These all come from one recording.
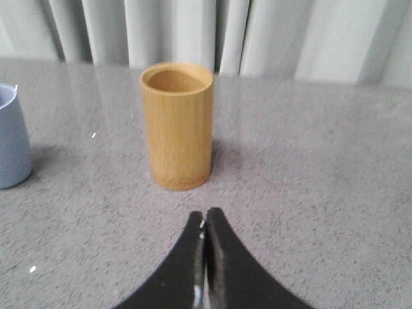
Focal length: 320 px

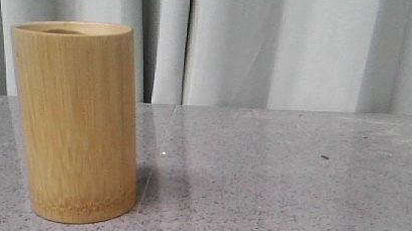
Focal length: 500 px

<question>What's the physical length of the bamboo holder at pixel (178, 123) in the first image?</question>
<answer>Approximately 0.150m.</answer>
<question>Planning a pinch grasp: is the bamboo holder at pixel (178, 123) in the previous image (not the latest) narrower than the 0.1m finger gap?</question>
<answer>Yes.</answer>
